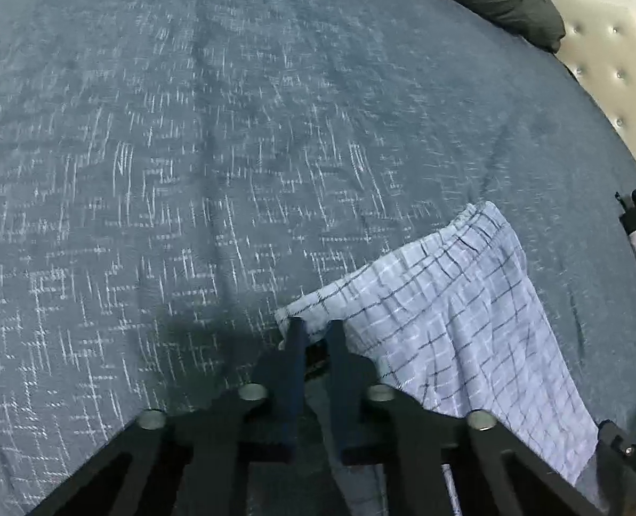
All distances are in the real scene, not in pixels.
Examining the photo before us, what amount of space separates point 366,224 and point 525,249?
0.503 ft

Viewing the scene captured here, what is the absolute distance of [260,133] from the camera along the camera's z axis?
181 millimetres

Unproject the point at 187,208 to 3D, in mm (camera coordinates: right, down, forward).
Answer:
(-62, -23, 146)

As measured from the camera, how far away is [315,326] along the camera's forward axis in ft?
0.451

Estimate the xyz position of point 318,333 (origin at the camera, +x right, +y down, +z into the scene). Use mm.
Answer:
(0, 32, 136)

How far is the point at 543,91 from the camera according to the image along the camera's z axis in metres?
0.466

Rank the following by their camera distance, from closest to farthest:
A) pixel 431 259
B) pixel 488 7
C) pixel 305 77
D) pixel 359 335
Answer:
1. pixel 359 335
2. pixel 431 259
3. pixel 305 77
4. pixel 488 7

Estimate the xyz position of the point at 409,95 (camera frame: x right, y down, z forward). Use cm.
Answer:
(8.3, -14.6, 26.1)

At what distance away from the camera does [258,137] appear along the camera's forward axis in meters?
0.179

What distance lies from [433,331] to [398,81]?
0.769 ft

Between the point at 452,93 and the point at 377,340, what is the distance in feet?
0.955

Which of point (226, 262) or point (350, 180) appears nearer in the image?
point (226, 262)

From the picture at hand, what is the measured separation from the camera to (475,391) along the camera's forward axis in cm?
14.3

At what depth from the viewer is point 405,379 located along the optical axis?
0.442 ft

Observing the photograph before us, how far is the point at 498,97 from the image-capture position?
0.350 metres

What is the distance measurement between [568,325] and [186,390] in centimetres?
28.9

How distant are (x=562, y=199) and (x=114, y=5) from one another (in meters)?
0.520

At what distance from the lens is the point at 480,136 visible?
10.87 inches

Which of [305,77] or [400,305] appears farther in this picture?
[305,77]

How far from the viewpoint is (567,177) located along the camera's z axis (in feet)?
1.096

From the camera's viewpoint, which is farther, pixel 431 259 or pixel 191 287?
pixel 431 259

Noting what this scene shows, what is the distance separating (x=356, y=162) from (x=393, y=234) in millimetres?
52

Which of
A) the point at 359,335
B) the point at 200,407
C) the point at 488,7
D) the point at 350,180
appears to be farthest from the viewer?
the point at 488,7
